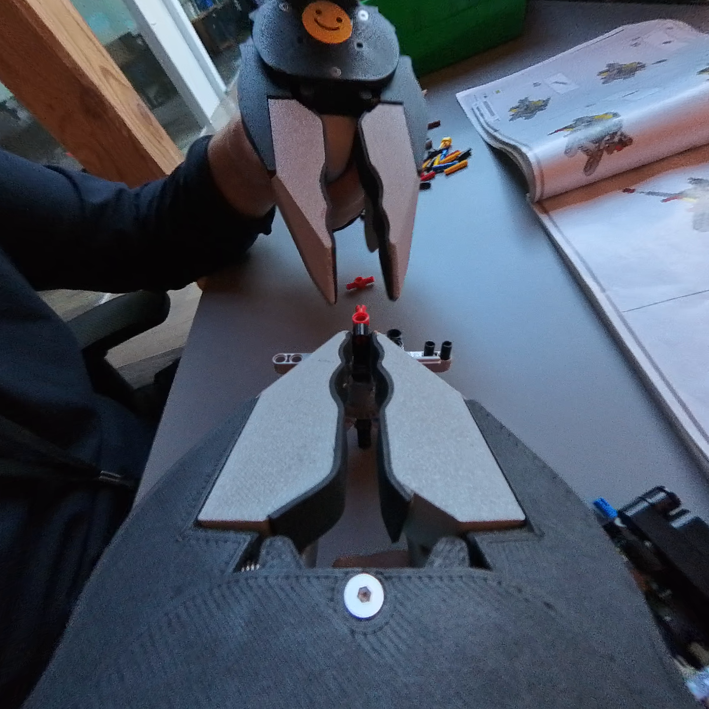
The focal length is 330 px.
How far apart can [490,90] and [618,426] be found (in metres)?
0.427

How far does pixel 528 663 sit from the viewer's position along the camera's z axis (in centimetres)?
4.1

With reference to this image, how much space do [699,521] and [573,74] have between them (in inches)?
17.87

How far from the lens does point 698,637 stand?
0.303ft

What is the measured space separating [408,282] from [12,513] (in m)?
0.318

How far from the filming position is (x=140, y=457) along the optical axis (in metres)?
0.320

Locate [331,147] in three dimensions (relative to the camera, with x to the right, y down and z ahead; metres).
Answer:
(-0.012, -0.116, 0.193)

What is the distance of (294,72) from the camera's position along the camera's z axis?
16.8 cm

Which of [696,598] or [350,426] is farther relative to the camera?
[350,426]

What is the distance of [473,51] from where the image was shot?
48.1 centimetres

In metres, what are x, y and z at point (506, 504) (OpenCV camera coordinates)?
(0.031, 0.031, 0.066)

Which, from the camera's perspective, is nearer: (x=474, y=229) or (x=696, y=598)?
(x=696, y=598)

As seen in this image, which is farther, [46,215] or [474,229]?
[46,215]

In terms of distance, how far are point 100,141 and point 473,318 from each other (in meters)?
1.084

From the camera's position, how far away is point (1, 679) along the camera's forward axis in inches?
7.82

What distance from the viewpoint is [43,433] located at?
26.1cm

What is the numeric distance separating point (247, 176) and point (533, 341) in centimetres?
23.6

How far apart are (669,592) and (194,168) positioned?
37.3cm

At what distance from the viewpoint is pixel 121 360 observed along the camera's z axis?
5.528 feet

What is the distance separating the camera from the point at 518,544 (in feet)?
0.192

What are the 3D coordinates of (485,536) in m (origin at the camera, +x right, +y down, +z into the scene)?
(0.025, 0.034, 0.060)

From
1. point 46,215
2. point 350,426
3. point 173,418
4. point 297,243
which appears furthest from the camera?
point 46,215

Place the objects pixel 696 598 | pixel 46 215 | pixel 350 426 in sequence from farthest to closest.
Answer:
pixel 46 215
pixel 350 426
pixel 696 598
